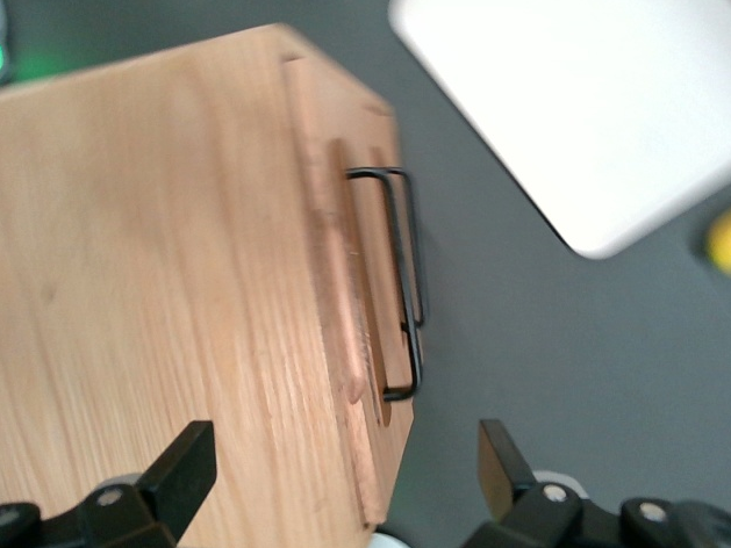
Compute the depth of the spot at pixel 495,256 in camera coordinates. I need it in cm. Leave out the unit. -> 54.9
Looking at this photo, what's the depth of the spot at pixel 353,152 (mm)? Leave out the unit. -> 349
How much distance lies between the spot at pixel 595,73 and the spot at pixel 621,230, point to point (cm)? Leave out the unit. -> 17.5
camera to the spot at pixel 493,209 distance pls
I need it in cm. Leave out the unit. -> 53.7
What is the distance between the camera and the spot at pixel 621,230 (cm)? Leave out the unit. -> 50.6
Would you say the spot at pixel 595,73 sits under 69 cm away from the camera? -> Yes.
